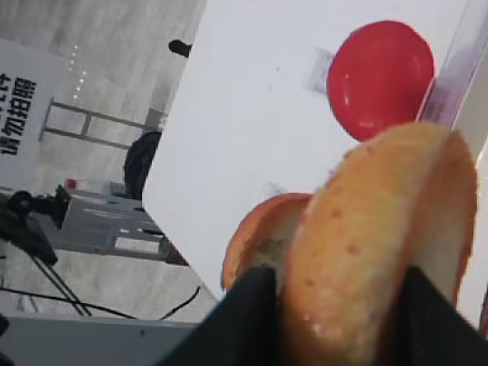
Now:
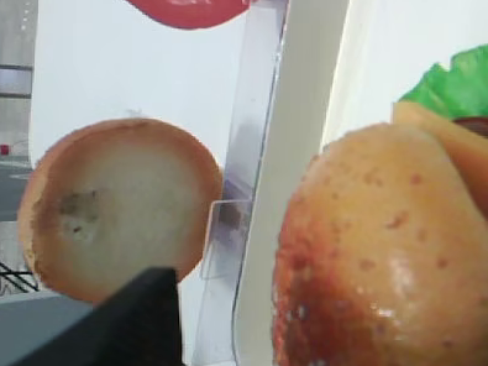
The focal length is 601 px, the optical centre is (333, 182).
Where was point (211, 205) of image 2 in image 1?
hidden
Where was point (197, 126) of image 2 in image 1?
hidden
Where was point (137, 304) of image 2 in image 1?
on the gripper
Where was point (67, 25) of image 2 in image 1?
[210, 104]
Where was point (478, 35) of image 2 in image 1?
out of view
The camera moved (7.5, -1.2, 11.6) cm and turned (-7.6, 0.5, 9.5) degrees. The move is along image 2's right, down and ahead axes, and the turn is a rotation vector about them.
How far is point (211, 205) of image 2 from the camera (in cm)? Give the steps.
Match in image 1: hidden, so can't triangulate
Depth by eye ≈ 30.6 cm
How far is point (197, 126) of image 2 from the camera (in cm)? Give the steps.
Match in image 1: hidden, so can't triangulate
Depth by eye ≈ 36.6 cm
